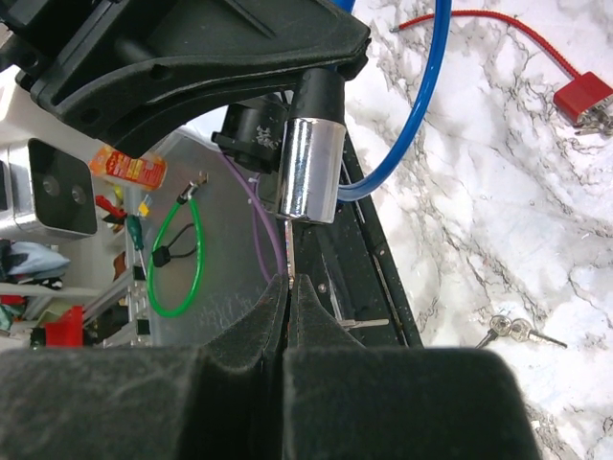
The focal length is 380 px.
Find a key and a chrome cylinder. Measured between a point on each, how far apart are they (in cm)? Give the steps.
Key: at (522, 331), depth ≈ 33.3 cm
Chrome cylinder: at (309, 172), depth ≈ 14.3 cm
Offset across the image ≈ 22.0 cm
Depth offset = 33.3 - 14.3 = 19.0 cm
Total distance = √(offset across the image² + depth offset²) = √(22.0² + 19.0²) = 29.1 cm
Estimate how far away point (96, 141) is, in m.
0.19
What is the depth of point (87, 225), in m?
0.19
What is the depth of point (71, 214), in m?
0.18
